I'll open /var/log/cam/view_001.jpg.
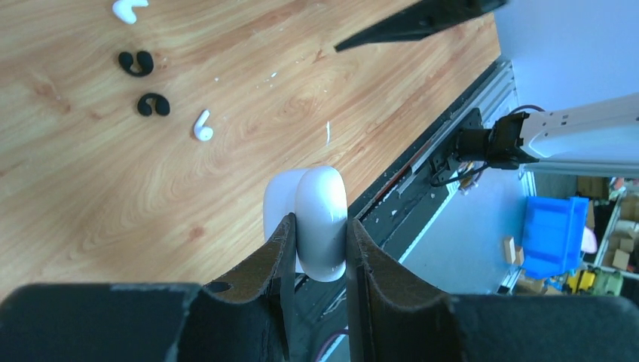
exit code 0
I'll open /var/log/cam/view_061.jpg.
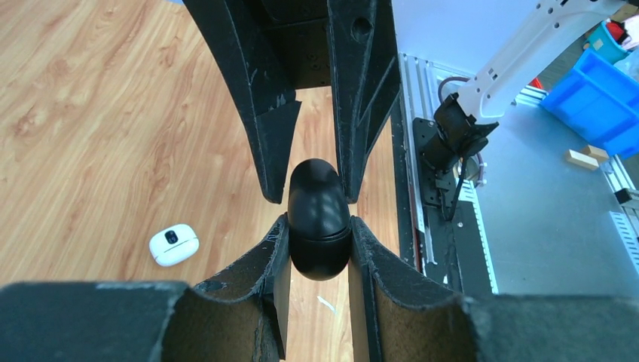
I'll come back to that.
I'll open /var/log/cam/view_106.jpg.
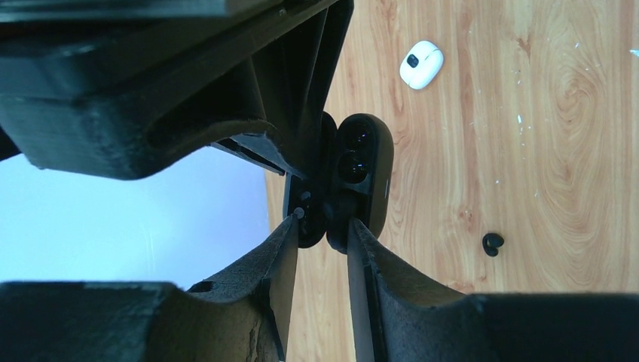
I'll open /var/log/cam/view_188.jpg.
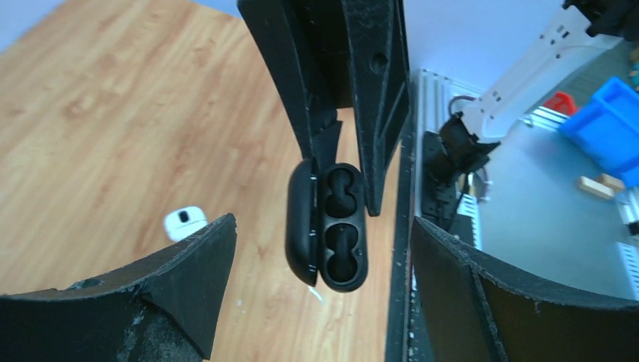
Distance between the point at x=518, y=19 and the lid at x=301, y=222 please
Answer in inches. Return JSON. {"result_in": 29.9}
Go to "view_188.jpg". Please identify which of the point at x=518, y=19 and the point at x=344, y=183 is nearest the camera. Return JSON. {"result": "point at x=344, y=183"}
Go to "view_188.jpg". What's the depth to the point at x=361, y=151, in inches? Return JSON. {"result_in": 6.6}
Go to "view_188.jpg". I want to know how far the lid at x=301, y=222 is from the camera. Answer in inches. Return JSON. {"result_in": 6.0}
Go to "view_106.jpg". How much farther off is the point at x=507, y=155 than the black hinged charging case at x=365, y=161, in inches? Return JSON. {"result_in": 8.2}
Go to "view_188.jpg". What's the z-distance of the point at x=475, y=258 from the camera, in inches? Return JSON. {"result_in": 3.8}
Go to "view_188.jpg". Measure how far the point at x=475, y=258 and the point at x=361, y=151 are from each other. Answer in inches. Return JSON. {"result_in": 3.4}
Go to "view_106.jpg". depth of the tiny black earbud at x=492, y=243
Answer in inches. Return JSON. {"result_in": 14.3}
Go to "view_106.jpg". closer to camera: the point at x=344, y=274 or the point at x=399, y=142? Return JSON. {"result": "point at x=399, y=142"}
